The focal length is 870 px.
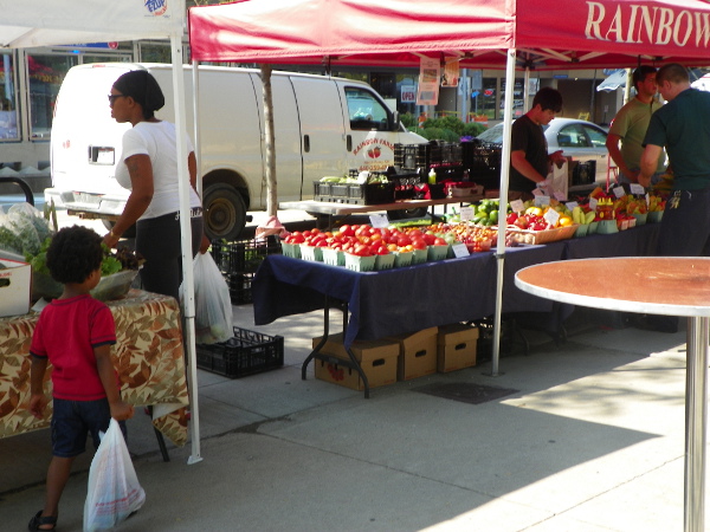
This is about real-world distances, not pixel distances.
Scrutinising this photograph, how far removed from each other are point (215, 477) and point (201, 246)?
59.2 inches

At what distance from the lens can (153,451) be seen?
16.6 ft

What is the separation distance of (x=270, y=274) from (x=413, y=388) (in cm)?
132

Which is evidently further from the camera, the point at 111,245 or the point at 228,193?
the point at 228,193

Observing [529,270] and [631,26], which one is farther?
[631,26]

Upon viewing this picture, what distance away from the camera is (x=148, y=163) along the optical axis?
4922mm

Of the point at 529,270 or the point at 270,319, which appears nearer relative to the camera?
the point at 529,270

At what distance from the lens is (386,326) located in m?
5.82

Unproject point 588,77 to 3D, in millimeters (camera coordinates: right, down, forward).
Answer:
(10581, -8545, 39375)

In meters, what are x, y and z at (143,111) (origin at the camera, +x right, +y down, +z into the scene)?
(-1.23, -0.90, 5.05)

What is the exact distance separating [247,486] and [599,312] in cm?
462

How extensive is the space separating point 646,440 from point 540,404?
0.83 metres

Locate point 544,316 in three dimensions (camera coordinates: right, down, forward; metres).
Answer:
(1.55, 0.41, 7.10)

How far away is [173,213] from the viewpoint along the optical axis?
17.0 ft

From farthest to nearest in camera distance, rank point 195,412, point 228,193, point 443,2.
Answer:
point 228,193 → point 443,2 → point 195,412

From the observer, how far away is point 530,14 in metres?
5.71

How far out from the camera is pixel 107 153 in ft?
34.6

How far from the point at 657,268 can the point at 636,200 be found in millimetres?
4701

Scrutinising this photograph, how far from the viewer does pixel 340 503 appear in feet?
14.2

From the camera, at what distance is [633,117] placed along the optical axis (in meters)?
8.84

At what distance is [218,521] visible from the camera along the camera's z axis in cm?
412

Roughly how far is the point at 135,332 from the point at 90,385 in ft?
2.34

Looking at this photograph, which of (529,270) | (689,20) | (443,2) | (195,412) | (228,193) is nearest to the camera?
(529,270)
